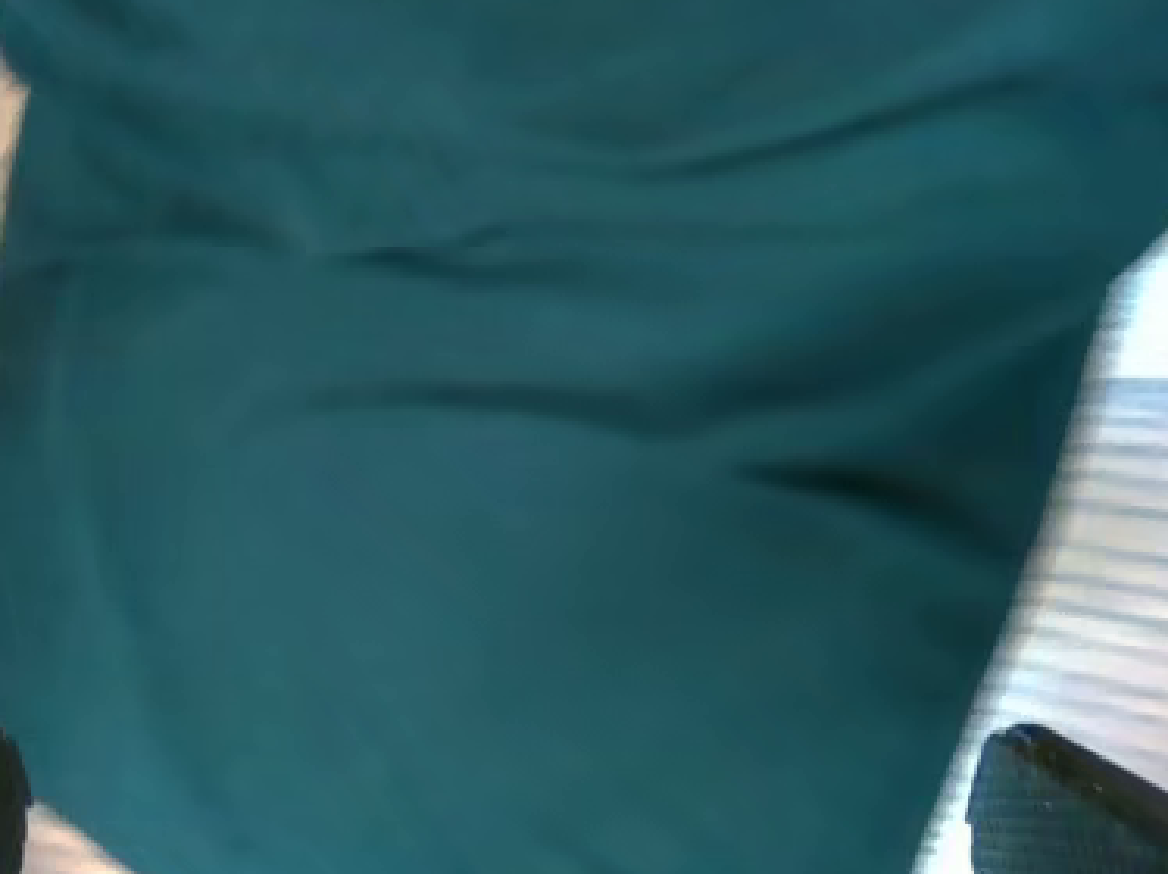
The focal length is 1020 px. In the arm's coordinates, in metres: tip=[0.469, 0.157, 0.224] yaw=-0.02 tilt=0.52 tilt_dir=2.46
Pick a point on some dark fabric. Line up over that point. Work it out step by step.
Dark fabric: pixel (601, 176)
Where the gripper would land: (813, 442)
Gap right in the picture ≈ -0.067 m
Gap up in the picture ≈ 0.079 m
Picture right, in the arm's axes = (cos(yaw), sin(yaw)) = (cos(-0.02), sin(-0.02)) = (1.000, -0.020)
Picture up, in the arm's axes = (-sin(yaw), cos(yaw)) = (0.020, 1.000)
Move = gap right · picture right + gap up · picture up = -0.067 · (1.000, -0.020) + 0.079 · (0.020, 1.000) = (-0.065, 0.080) m
Target = tip + move = (0.469, 0.157) + (-0.065, 0.080) = (0.404, 0.237) m
Length of the move = √((-0.065)² + 0.080²) = 0.103 m
Lined up to begin with (within 0.02 m)? 0.103 ≥ 0.02, so no
